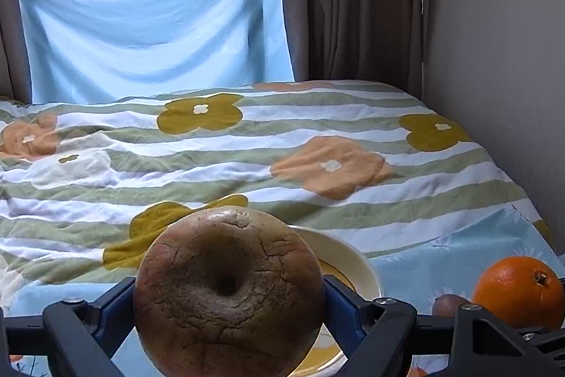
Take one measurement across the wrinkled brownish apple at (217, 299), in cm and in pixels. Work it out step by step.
Real size: about 6.3 cm
Edges: (133, 299), (323, 299)
Size in pixels = 323 - 133 = 190 px
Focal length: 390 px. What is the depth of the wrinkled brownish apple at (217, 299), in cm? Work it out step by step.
Distance = focal length * real size / size in pixels = 390 * 6.3 / 190 = 12.9 cm
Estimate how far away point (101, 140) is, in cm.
108.6
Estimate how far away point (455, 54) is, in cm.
113.7
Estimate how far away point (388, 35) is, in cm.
137.8
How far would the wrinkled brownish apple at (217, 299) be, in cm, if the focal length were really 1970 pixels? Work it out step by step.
Distance = focal length * real size / size in pixels = 1970 * 6.3 / 190 = 65.3 cm
